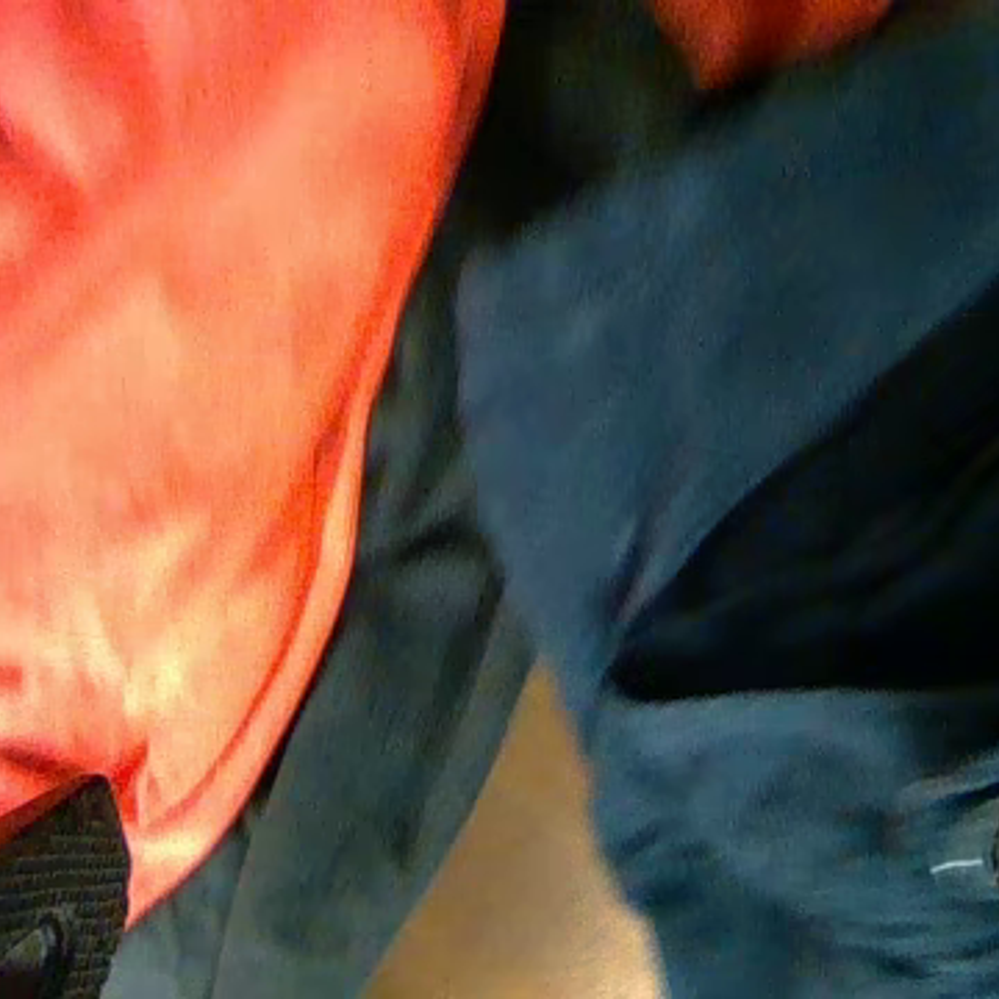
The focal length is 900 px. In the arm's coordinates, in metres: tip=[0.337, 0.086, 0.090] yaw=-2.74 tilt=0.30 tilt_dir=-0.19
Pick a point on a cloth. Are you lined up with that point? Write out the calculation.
Cloth: at (983, 495)
Spot straight below the gripper: (667, 570)
Gap right in the image ≈ 0.052 m
Gap up in the image ≈ 0.018 m
Image right, in the arm's axes = (cos(yaw), sin(yaw)) = (cos(-2.74), sin(-2.74)) = (-0.920, -0.391)
Image up, in the arm's axes = (-sin(yaw), cos(yaw)) = (0.391, -0.920)
Move = gap right · image right + gap up · image up = 0.052 · (-0.920, -0.391) + 0.018 · (0.391, -0.920) = (-0.041, -0.037) m
New position = tip + move = (0.337, 0.086) + (-0.041, -0.037) = (0.296, 0.049) m
Length of the move = √((-0.041)² + (-0.037)²) = 0.055 m
Lined up (within 0.02 m)? 0.055 ≥ 0.02, so no
